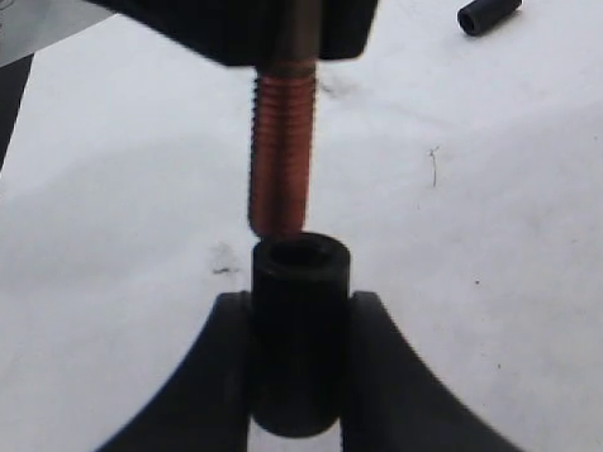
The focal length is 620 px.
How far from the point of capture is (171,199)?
344mm

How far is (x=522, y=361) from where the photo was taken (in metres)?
0.213

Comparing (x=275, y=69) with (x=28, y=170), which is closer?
(x=275, y=69)

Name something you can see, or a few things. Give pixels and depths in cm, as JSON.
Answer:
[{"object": "black sleeve", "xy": [300, 317], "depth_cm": 10.4}]

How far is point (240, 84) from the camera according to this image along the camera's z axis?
16.26 inches

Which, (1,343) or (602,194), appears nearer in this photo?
(602,194)

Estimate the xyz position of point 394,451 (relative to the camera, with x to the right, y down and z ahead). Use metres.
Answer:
(0.010, 0.025, 0.072)

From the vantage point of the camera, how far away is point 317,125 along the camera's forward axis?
0.348m

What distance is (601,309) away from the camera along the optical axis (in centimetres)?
21.7

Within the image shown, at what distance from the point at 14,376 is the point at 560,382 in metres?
0.227

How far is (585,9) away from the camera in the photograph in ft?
1.129

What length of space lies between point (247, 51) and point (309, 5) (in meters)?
0.010

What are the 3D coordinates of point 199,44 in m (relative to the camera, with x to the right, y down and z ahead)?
(-0.014, -0.024, 0.082)

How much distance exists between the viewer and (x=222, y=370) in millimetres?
90

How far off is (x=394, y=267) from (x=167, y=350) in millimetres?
102

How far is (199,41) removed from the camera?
8.1 cm

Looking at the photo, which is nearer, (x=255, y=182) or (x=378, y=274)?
(x=255, y=182)

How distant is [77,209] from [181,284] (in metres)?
0.113
